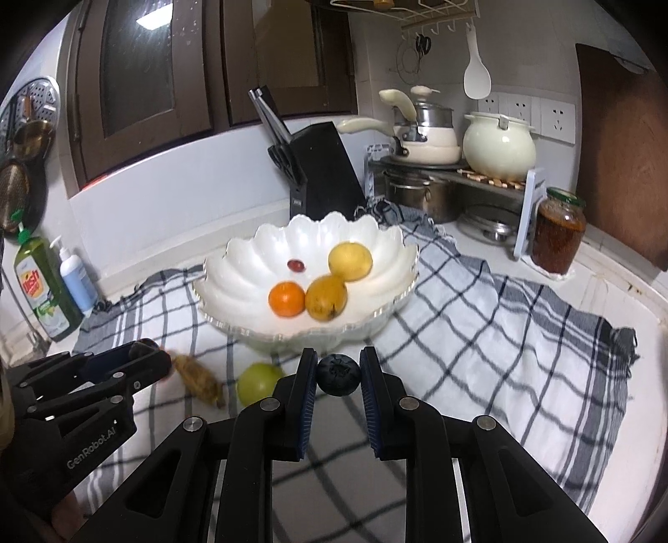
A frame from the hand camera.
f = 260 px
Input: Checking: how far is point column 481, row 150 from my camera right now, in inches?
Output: 15.0 inches.
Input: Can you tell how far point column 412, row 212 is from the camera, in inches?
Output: 20.3 inches.
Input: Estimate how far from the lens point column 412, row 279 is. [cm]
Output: 26.4 centimetres.
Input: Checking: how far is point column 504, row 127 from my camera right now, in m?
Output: 0.325 metres.
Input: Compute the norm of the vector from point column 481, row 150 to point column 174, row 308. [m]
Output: 0.618 metres.
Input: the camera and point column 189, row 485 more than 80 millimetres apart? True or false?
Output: False.
